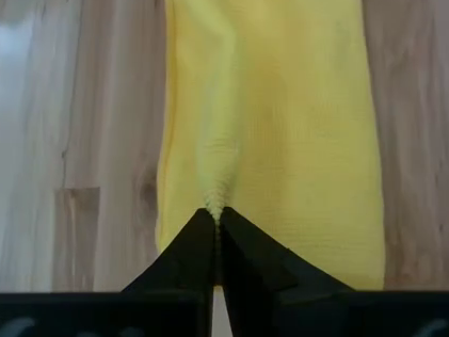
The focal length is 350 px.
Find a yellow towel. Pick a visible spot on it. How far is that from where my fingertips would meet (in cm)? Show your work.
Where the fingertips would meet: at (213, 224), depth ≈ 11.0 cm
Yellow towel: at (269, 150), depth ≈ 15.2 cm
Forward = object depth - fingertip depth = 15.2 - 11.0 = 4.2 cm
Right of the fingertips ≈ 2.9 cm
Down from the fingertips ≈ -2.5 cm
Straight-line distance = sqrt(forward^2 + right^2 + down^2) = sqrt(4.2^2 + 2.9^2 + (-2.5)^2) = 5.7 cm
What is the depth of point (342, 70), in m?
0.153
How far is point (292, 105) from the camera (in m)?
0.156
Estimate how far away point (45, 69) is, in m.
0.265
